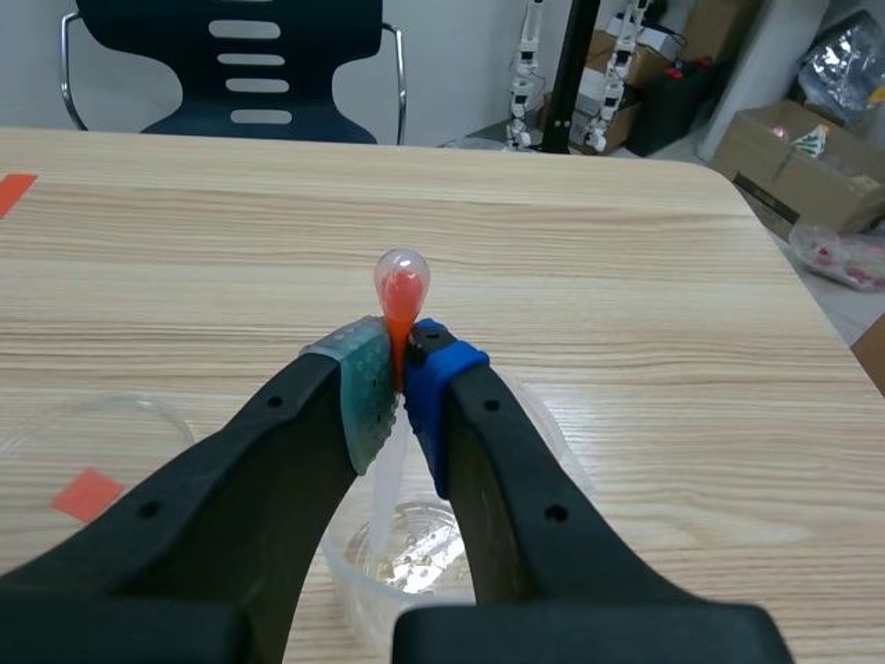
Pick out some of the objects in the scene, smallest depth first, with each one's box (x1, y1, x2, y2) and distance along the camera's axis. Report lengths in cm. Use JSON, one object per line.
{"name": "clear plastic cup", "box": [321, 375, 592, 656], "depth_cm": 22.6}
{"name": "red tape piece", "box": [51, 468, 123, 523], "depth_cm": 22.9}
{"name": "clear plastic cup", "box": [0, 394, 194, 574], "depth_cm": 24.2}
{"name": "red tape piece", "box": [0, 174, 37, 220], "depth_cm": 36.3}
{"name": "dark blue chair", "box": [61, 0, 407, 144], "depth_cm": 93.9}
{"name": "cardboard box", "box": [711, 101, 885, 237], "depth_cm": 150.4}
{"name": "clear plastic bag", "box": [790, 224, 885, 290], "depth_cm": 152.1}
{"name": "clear plastic bag", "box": [798, 12, 885, 126], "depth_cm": 170.1}
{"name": "clear plastic bag", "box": [442, 137, 506, 151], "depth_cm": 180.7}
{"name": "cardboard box", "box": [586, 30, 672, 89], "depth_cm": 180.7}
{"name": "cardboard box", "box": [539, 93, 642, 155], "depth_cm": 187.5}

